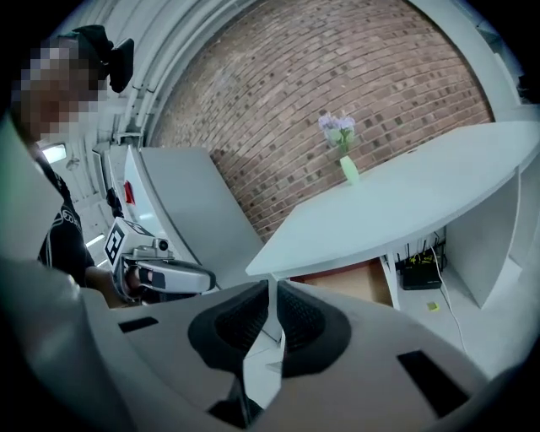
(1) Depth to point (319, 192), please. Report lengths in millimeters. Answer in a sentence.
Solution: The camera is 798 millimetres from point (319, 192).
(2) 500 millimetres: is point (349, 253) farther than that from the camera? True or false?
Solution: False
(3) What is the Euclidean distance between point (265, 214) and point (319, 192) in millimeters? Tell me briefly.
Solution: ~453 millimetres
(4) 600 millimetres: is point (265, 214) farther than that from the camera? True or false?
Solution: True
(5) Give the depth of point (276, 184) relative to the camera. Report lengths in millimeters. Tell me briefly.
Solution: Approximately 895 millimetres.
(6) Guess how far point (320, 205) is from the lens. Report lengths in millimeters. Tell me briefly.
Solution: About 561 millimetres.
